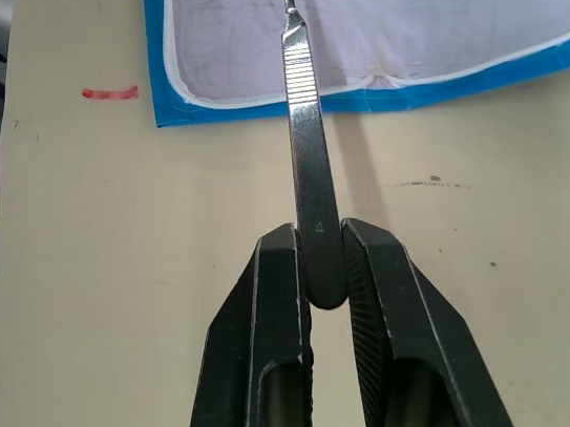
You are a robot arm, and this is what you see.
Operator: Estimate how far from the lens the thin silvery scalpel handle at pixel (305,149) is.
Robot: 10.9 cm
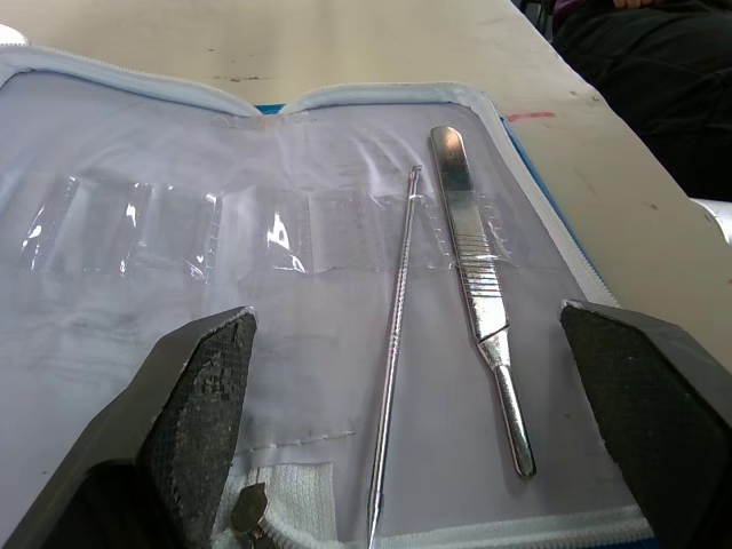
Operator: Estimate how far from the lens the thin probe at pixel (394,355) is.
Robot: 9.4 cm
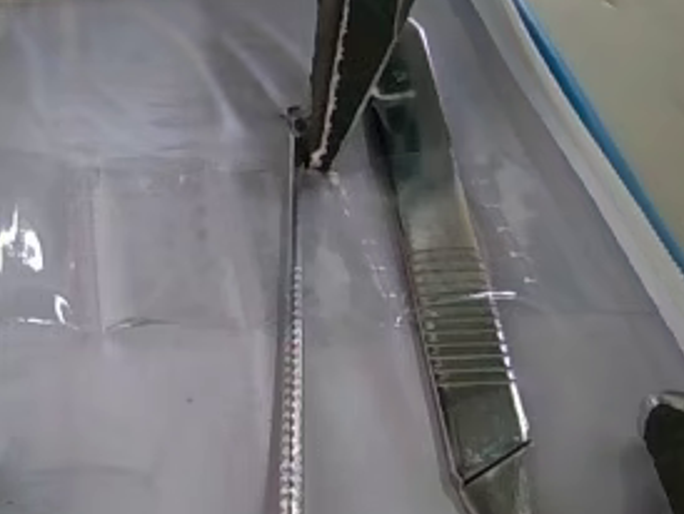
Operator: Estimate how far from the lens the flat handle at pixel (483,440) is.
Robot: 10.2 cm
